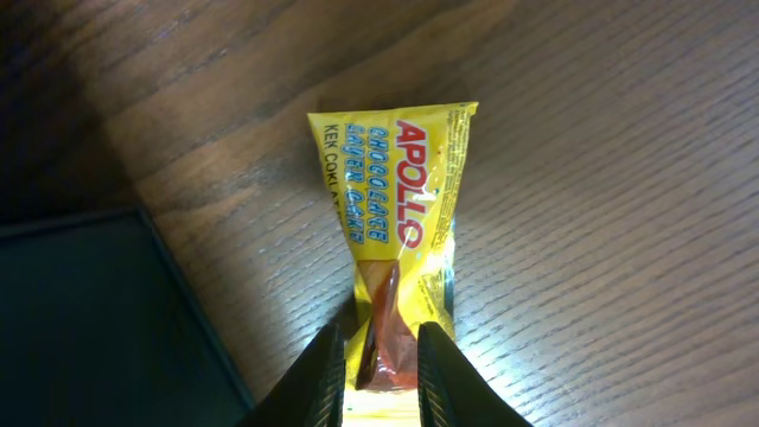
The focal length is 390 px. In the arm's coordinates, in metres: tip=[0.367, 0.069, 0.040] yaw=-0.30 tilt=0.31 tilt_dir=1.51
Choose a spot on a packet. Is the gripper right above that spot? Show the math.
Packet: at (391, 150)
Where the gripper would land: (379, 328)
Offset right in the image ≈ 0.002 m
Offset up in the image ≈ 0.050 m
Image right, in the arm's axes = (cos(yaw), sin(yaw)) = (cos(-0.30), sin(-0.30)) = (0.955, -0.296)
Image up, in the arm's axes = (-sin(yaw), cos(yaw)) = (0.296, 0.955)
Move = offset right × image right + offset up × image up = 0.002 × (0.955, -0.296) + 0.050 × (0.296, 0.955) = (0.017, 0.047) m
Target = tip + move = (0.367, 0.069) + (0.017, 0.047) = (0.384, 0.116) m
Length of the move = √(0.017² + 0.047²) = 0.050 m
Lined up (within 0.02 m)? 0.050 ≥ 0.02, so no
